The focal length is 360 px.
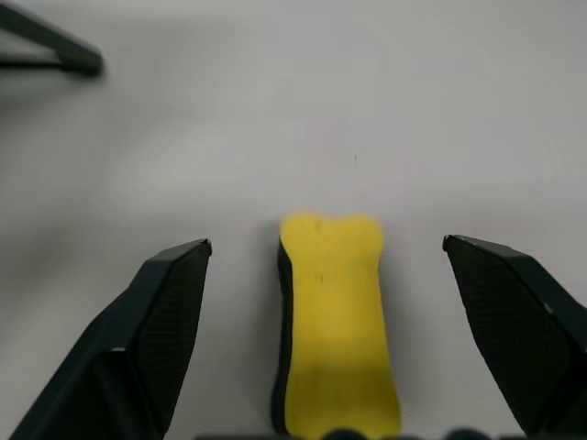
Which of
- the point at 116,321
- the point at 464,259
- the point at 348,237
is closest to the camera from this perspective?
the point at 116,321

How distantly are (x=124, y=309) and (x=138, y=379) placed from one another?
0.49 inches

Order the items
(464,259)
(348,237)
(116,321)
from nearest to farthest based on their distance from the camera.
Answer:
1. (116,321)
2. (464,259)
3. (348,237)

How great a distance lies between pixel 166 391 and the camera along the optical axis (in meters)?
0.070

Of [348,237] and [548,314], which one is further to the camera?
[348,237]

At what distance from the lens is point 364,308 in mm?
117

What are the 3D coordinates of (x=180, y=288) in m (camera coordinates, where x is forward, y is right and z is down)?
(0.079, -0.024, 0.015)

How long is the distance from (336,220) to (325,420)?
0.065 m

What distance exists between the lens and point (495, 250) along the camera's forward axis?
3.20 inches

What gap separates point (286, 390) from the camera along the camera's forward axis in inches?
4.19

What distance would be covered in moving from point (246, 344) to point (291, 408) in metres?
0.029

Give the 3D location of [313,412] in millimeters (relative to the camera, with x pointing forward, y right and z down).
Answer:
(100, 7, 54)

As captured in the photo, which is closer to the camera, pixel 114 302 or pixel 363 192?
pixel 114 302

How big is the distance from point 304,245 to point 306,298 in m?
0.019

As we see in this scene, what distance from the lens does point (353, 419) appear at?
99mm

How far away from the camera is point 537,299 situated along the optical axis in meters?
0.066

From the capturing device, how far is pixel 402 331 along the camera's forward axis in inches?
4.93

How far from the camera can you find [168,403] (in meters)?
0.071

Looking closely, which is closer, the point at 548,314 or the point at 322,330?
the point at 548,314

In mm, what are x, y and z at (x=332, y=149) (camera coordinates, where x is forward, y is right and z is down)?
(173, 21, -33)

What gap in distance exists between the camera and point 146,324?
2.50 inches

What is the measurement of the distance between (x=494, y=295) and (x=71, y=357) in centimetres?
8.4
